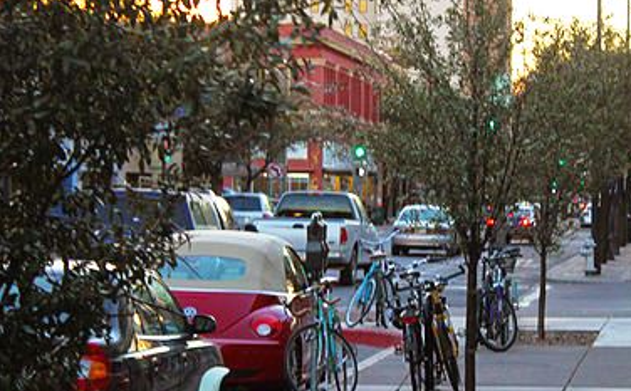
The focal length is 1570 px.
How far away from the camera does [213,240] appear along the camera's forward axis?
48.9ft

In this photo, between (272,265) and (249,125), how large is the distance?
9.77 m

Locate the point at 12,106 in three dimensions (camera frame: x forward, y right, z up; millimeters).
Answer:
(4889, -939, 276)

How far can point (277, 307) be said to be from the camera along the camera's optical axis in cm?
1439

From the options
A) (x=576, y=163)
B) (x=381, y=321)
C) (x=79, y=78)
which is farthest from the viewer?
(x=381, y=321)

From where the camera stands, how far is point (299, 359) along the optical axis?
43.9 feet

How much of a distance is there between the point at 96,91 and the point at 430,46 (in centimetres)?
820

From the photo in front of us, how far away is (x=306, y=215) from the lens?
113 feet

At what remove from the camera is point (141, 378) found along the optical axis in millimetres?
10288

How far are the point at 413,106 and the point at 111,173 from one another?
7.79 metres

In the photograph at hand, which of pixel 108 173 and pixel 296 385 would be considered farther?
pixel 296 385

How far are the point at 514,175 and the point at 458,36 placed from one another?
1240mm

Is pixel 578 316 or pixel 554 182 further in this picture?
pixel 578 316

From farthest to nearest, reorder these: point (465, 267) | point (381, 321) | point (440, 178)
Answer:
point (381, 321) > point (465, 267) > point (440, 178)

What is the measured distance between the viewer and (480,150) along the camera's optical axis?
40.8 feet

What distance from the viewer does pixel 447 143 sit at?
12507 millimetres

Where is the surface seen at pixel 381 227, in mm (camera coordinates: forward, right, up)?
(69570, 2935, -1411)

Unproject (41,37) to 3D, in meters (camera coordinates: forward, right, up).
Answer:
(4.90, -0.85, 0.49)

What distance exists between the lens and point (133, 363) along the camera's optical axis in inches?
401

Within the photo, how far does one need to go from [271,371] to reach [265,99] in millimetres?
9316

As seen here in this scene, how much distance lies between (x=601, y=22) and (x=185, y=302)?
2656 cm

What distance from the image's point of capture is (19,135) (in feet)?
16.3

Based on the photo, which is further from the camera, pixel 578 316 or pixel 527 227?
pixel 578 316
